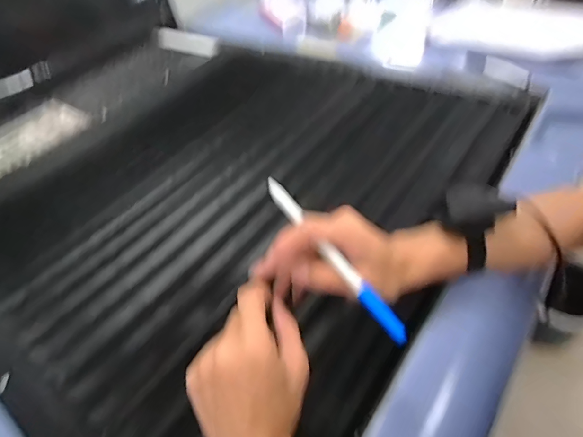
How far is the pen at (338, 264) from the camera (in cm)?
32.0
